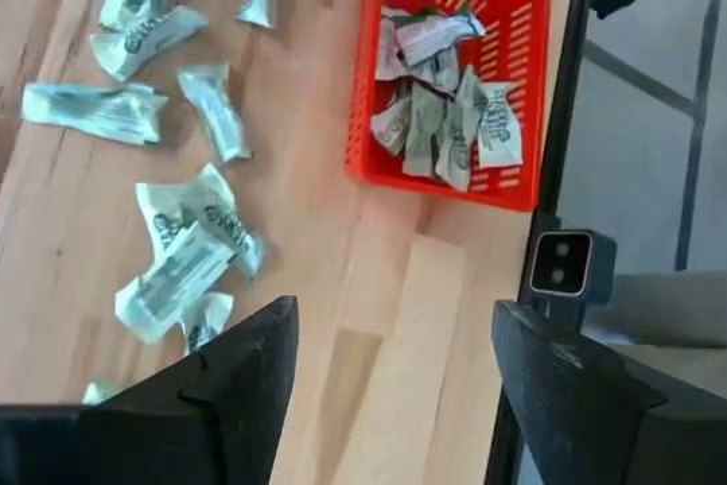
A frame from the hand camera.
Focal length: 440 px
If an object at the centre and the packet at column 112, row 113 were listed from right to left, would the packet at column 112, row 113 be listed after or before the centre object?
after
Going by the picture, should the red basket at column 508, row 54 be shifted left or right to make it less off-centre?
left
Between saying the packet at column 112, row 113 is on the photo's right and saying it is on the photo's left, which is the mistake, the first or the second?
the first
